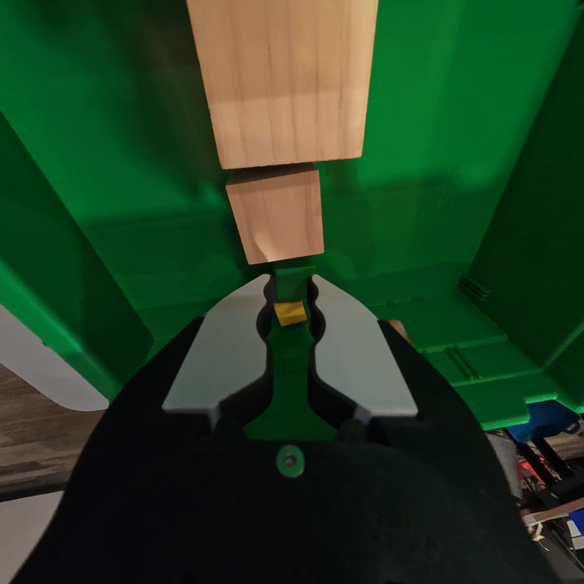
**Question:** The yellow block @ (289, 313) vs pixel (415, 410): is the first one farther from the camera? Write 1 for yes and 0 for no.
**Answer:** 1

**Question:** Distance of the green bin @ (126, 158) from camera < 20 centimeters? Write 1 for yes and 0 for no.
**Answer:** 1

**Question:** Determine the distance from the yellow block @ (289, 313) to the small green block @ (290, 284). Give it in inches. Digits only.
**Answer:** 0.9

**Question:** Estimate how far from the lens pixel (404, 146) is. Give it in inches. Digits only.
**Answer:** 5.3

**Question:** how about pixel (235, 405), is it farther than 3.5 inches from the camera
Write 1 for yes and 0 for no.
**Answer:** 0

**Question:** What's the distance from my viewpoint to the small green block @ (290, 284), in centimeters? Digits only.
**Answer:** 15.1

